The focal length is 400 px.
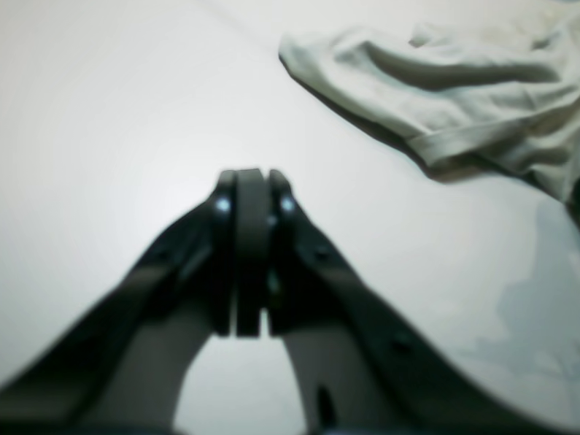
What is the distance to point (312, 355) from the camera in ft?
0.276

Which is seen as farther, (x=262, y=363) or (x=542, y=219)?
(x=542, y=219)

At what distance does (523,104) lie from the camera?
1.069 feet

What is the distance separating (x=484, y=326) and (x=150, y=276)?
25.6 cm

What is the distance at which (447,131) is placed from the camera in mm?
317

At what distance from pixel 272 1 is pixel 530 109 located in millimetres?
255

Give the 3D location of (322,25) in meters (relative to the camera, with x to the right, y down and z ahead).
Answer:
(0.030, -0.190, 0.397)

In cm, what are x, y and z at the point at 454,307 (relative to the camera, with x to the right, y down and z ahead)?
(10.7, 6.0, 27.5)

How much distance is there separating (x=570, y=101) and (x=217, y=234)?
13.27 inches

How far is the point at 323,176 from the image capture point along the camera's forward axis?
0.307m

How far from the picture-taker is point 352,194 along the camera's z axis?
30.4 cm

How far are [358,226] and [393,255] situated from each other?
31mm

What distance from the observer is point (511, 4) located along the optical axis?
1.581ft

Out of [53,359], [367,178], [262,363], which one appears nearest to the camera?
[53,359]

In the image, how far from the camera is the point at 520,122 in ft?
1.053

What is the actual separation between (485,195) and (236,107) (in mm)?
209

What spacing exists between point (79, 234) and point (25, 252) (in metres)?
0.033

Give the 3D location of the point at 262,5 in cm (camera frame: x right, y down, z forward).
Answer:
(-2.9, -21.2, 39.6)

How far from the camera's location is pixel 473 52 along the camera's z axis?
0.332 metres

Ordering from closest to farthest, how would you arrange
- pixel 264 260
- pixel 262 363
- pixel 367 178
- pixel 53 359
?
pixel 53 359 → pixel 264 260 → pixel 262 363 → pixel 367 178

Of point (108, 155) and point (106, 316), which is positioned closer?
point (106, 316)

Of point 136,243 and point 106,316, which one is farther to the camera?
point 136,243

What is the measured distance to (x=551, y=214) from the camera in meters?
0.334
